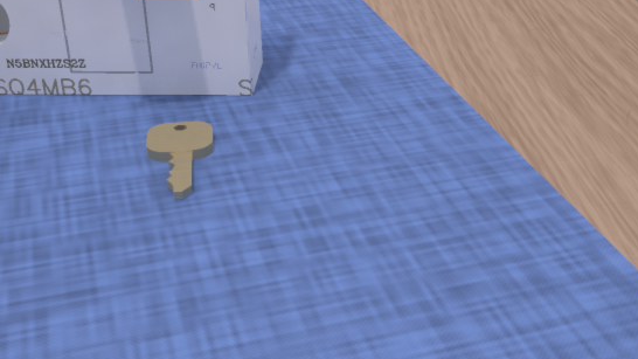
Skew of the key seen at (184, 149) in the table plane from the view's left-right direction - 84°
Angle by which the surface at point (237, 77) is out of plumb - 0°
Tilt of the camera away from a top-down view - 61°
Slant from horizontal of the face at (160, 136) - 0°
